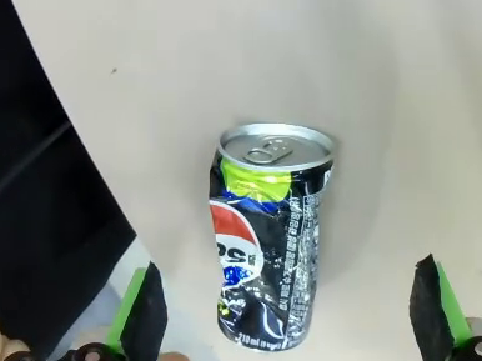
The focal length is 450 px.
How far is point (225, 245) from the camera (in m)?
0.198
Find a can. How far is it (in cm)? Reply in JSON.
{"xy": [272, 168], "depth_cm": 17.3}
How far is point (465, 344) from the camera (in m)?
0.094
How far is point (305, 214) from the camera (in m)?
0.184
